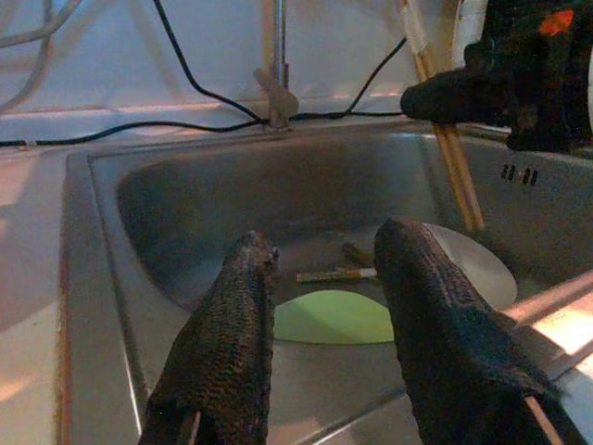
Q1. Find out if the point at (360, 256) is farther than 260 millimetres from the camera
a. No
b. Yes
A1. b. Yes

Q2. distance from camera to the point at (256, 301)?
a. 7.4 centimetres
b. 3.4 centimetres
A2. a. 7.4 centimetres

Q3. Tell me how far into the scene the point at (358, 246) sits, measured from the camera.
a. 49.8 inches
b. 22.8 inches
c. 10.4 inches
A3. b. 22.8 inches

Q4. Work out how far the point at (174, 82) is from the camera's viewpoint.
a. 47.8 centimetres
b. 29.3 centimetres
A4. a. 47.8 centimetres

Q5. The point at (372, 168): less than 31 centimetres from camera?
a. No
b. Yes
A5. a. No

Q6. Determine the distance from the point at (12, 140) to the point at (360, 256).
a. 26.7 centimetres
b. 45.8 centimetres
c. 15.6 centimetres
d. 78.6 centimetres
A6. b. 45.8 centimetres

